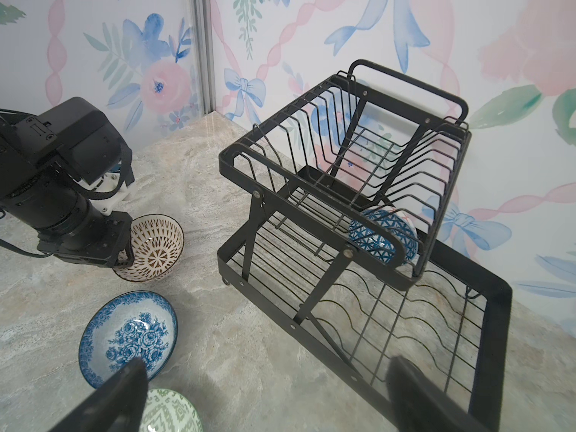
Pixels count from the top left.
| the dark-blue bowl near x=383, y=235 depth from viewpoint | 184 mm |
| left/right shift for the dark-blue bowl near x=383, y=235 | right 86 mm |
